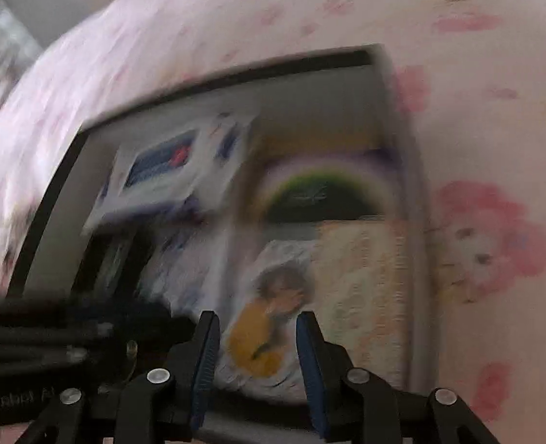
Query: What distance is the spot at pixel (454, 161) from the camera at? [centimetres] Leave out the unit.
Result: 18.0
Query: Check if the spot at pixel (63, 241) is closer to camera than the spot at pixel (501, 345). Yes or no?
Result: no
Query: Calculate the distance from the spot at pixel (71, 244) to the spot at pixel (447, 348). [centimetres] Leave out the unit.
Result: 31.9
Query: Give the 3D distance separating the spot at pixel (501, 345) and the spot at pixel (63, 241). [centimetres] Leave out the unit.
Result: 35.4
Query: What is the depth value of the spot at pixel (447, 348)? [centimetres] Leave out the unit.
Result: 13.4
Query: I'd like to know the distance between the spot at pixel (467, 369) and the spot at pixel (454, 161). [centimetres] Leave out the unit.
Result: 13.5
